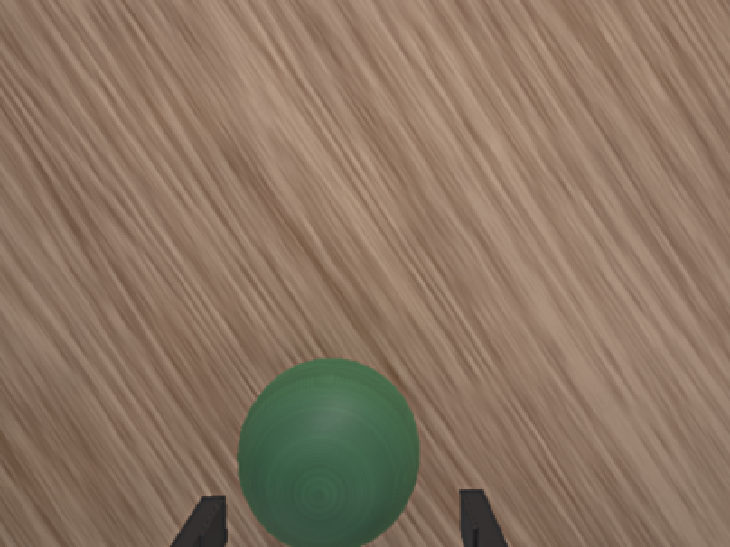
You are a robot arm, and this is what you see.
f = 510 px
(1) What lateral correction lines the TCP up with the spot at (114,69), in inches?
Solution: 4.1 inches left
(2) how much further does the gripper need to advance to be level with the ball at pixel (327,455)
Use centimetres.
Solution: 1.7 centimetres
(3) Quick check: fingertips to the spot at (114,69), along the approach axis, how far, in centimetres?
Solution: 8.4 centimetres
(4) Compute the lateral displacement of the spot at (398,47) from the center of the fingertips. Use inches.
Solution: 0.8 inches right
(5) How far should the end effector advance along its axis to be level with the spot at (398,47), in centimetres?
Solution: 8.2 centimetres
